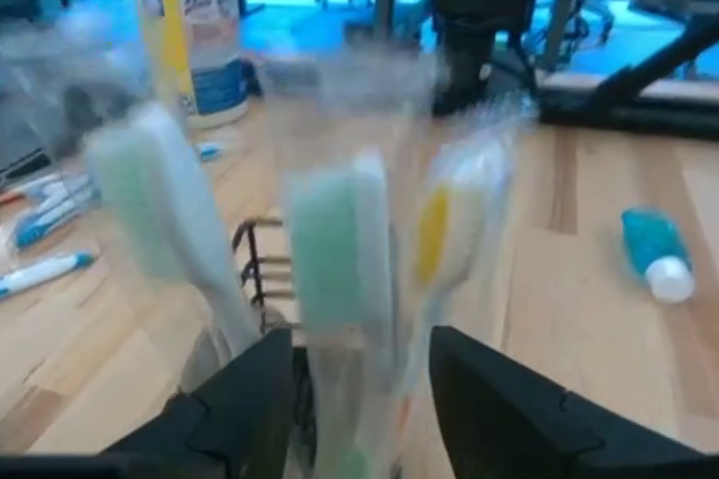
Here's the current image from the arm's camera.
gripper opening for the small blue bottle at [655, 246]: 3.6 centimetres
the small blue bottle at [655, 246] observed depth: 35.0 centimetres
